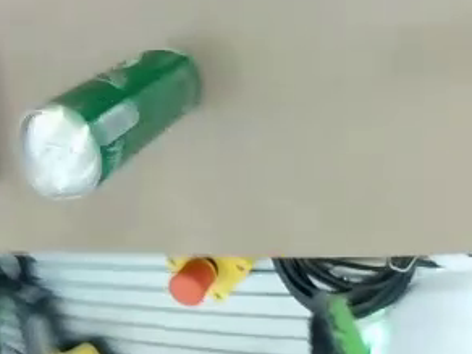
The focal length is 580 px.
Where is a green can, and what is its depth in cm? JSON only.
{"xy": [91, 128], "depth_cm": 28.2}
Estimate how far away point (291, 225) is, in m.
0.405
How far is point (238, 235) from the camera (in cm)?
43.2
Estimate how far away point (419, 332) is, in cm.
46.2
